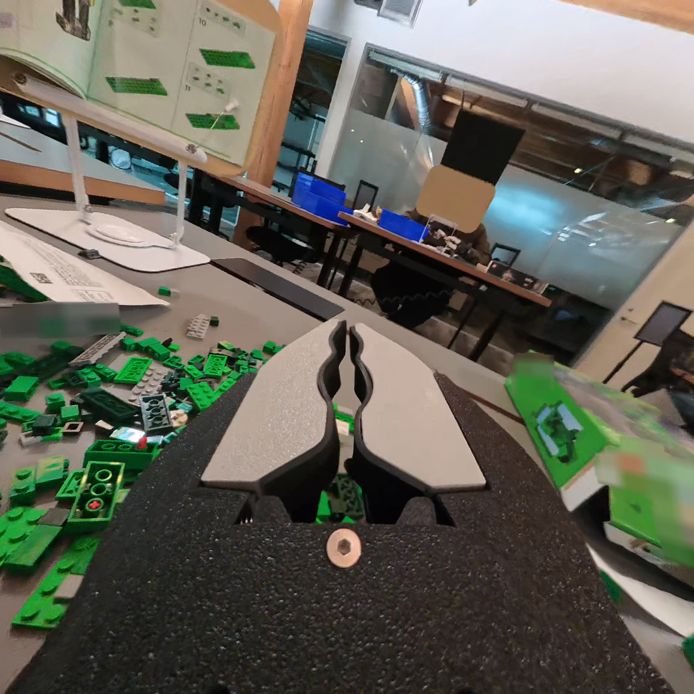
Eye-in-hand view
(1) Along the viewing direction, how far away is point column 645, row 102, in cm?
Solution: 262.5 cm
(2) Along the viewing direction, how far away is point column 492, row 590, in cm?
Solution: 4.5 cm
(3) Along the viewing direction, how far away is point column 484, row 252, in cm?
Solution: 212.2 cm
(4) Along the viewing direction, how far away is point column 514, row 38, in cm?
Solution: 276.3 cm
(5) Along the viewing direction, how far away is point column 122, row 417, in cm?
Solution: 19.0 cm
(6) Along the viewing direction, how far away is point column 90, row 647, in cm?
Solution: 3.9 cm
